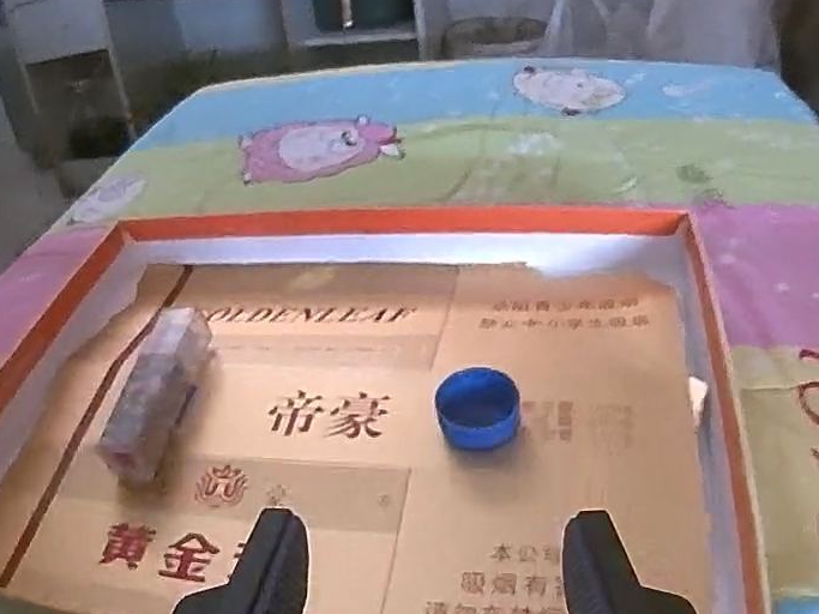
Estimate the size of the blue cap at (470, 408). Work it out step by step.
Physical size ≈ 3.1 cm
Opposite edges: (435, 408), (519, 408)
Size in the image = 519 - 435 = 84 px
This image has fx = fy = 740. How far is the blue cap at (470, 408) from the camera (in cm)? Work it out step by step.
Depth = focal length · physical size / size in the image = 740 · 3.1 / 84 = 27.3 cm
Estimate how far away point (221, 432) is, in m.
0.286
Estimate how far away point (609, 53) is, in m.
1.252
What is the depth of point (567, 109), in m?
0.517
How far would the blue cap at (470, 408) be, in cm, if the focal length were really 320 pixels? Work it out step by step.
Depth = focal length · physical size / size in the image = 320 · 3.1 / 84 = 11.8 cm
